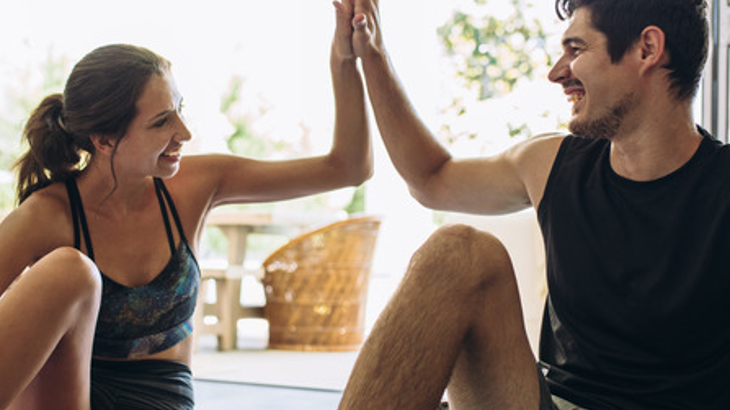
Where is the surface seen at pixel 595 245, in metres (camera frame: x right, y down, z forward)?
(0.32, 0.06, 1.48)

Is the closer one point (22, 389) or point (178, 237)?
point (22, 389)

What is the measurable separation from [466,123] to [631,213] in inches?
196

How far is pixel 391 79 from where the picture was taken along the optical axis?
1830mm

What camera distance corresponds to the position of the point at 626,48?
60.2 inches

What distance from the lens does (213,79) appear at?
281 inches

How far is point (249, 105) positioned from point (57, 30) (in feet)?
4.44

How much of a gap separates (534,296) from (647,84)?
6.38 feet

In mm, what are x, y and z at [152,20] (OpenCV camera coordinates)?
(-1413, -1225, 7049)

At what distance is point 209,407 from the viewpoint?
3.50m

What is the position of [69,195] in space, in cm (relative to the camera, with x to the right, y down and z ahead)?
(-52, -2, 183)

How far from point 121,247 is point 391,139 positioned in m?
0.50

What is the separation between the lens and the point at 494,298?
4.23 ft

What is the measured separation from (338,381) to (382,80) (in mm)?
2802

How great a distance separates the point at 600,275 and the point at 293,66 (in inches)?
230

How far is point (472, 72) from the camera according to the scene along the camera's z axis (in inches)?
255

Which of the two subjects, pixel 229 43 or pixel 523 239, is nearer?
pixel 523 239

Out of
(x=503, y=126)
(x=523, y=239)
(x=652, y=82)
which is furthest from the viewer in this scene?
(x=503, y=126)

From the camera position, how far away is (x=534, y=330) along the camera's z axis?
3.32 m

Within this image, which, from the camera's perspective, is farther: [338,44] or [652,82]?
[338,44]

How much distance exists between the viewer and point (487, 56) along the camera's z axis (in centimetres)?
646

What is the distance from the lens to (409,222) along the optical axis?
265 inches

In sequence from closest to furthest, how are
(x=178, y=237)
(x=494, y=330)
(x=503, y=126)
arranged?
(x=494, y=330)
(x=178, y=237)
(x=503, y=126)
